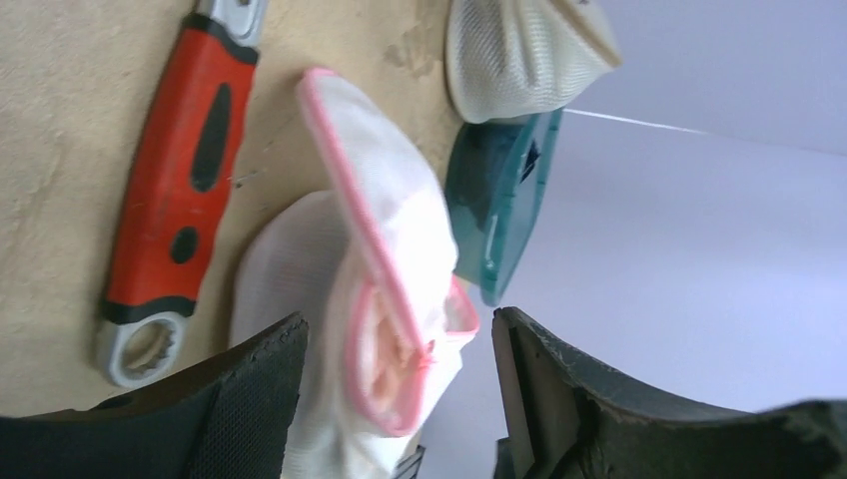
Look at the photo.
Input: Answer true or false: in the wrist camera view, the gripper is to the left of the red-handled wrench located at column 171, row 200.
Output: False
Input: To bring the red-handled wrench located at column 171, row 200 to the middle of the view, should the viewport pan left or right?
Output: Left
